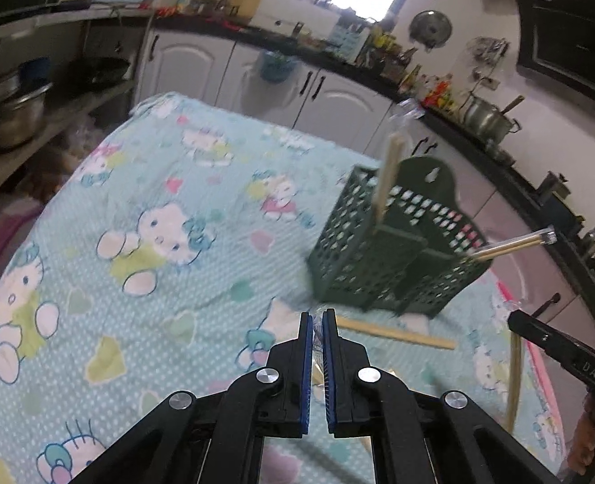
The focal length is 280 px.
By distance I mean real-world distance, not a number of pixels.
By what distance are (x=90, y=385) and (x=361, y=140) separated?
1.47 meters

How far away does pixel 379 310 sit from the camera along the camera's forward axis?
29.5 cm

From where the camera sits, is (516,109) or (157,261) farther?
(516,109)

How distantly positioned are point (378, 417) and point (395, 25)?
2074 millimetres

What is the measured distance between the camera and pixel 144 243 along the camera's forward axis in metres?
0.24

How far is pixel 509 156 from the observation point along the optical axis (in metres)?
0.74

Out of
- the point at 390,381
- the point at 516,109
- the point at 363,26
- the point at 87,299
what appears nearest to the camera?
the point at 390,381

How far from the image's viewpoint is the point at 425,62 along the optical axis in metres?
1.48

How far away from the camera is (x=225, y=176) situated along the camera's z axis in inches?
14.61

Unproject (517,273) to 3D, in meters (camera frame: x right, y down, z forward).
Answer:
(0.552, 0.072, 0.536)

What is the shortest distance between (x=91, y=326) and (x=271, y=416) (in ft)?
0.60

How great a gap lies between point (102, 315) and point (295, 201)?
28.7 centimetres

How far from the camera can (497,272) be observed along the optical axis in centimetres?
59.8

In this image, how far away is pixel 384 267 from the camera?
24.5 cm

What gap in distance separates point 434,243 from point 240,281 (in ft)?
0.66

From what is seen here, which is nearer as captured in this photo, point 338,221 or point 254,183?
point 338,221

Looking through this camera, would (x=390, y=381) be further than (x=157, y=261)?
No

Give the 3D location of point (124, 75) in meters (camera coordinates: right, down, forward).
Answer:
(-0.772, -0.743, 0.884)

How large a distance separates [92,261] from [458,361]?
16.18 inches

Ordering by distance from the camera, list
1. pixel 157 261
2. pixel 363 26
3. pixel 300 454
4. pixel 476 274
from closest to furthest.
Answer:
pixel 300 454 < pixel 157 261 < pixel 476 274 < pixel 363 26

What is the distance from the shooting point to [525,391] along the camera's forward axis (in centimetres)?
27.2

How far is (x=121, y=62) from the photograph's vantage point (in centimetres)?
86.4

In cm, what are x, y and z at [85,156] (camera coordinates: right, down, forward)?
(-77.3, -31.9, 75.8)
